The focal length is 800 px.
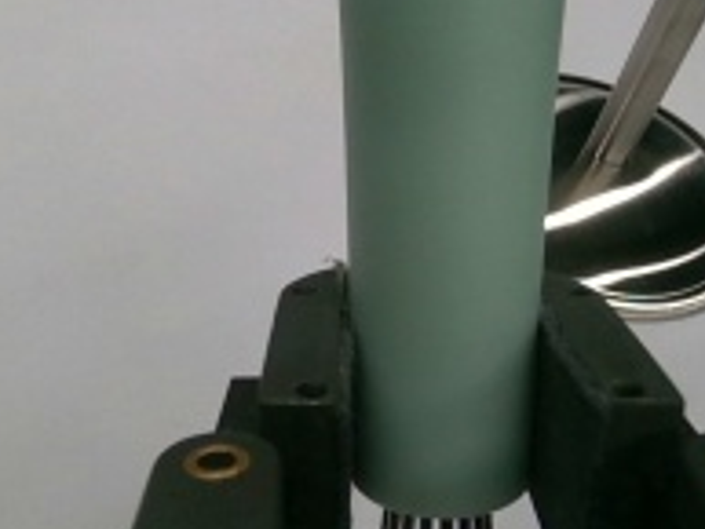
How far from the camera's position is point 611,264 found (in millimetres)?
316

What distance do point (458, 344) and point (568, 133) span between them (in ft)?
0.964

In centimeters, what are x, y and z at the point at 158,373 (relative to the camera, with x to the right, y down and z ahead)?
(-6.4, 3.6, 26.0)

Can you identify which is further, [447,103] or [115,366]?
[115,366]

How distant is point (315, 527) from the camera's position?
76mm

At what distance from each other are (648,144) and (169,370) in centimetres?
23.4

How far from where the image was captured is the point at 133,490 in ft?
0.768

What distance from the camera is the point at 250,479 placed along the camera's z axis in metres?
0.067

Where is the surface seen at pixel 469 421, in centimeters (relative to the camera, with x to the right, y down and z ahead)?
(1.3, 1.8, 8.9)

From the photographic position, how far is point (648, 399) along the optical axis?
72 mm

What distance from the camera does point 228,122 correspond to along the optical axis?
34.2cm

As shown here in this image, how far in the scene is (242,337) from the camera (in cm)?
27.4

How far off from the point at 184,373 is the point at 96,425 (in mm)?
32

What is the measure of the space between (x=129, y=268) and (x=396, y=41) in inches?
8.96

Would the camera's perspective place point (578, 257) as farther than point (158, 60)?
No

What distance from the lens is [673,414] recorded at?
2.82 inches

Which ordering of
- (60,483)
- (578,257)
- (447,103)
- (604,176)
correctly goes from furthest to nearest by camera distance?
1. (604,176)
2. (578,257)
3. (60,483)
4. (447,103)
